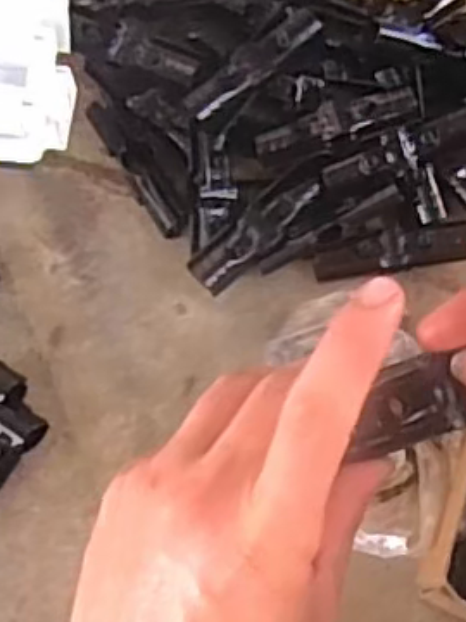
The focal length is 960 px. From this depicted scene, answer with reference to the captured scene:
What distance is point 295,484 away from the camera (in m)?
0.284

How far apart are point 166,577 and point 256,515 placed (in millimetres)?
37

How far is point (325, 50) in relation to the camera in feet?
2.719

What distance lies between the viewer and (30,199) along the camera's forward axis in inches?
33.17

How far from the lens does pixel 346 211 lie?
2.557 feet

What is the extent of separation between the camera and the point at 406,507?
0.724 m

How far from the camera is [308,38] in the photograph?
803 millimetres

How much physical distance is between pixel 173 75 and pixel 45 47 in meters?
0.192

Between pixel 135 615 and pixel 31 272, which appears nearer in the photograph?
pixel 135 615

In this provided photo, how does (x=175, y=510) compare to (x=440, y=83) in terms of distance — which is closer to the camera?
(x=175, y=510)

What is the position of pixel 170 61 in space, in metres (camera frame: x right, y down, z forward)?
(-0.052, -0.210, 0.833)

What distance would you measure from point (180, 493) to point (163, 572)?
1.00 inches

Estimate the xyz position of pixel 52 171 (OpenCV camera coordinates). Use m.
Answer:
(-0.152, -0.118, 0.847)

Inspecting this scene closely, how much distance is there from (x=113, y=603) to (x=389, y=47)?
23.96 inches

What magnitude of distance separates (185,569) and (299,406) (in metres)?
0.063

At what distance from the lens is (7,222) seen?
0.834m

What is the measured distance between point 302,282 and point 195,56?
0.734 ft

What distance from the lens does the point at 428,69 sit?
810 mm

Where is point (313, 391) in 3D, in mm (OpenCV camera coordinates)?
(24, 24, 281)

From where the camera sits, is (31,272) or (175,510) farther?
(31,272)

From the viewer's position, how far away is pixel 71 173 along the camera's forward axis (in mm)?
846

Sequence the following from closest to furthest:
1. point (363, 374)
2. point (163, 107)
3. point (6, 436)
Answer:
1. point (363, 374)
2. point (6, 436)
3. point (163, 107)

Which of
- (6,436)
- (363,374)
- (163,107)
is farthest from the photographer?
(163,107)
